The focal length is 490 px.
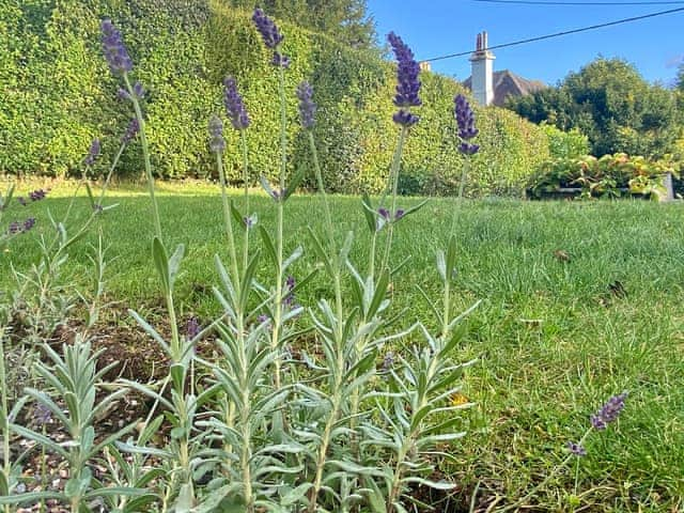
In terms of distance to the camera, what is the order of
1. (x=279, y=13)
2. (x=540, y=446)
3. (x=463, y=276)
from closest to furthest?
(x=540, y=446) → (x=463, y=276) → (x=279, y=13)

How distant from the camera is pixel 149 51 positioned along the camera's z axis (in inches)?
370

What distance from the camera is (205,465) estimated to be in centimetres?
86

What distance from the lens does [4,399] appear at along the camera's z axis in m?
0.71

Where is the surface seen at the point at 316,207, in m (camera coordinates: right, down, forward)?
(-0.29, -0.56, 5.70)

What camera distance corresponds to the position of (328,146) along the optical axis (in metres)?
11.6

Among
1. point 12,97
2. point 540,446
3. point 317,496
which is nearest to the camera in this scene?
point 317,496

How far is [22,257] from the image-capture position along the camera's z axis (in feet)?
9.45

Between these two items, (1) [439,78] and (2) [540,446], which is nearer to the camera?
(2) [540,446]

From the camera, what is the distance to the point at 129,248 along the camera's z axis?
128 inches

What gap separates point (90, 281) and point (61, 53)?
8.07 meters

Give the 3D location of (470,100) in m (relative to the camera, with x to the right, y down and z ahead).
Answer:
(3.53, -4.26, 13.54)

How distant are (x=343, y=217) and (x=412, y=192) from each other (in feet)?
25.5

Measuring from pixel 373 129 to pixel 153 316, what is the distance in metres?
10.9

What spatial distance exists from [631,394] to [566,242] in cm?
198

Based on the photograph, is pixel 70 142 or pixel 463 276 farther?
pixel 70 142

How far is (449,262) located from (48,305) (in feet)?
4.54

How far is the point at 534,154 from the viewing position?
1555 cm

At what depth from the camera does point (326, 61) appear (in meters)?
11.4

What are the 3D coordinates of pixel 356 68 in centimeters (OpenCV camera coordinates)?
(35, -449, 1183)

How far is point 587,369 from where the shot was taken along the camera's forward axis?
146 cm

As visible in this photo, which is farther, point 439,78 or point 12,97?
point 439,78

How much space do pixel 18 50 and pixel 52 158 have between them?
1799 mm
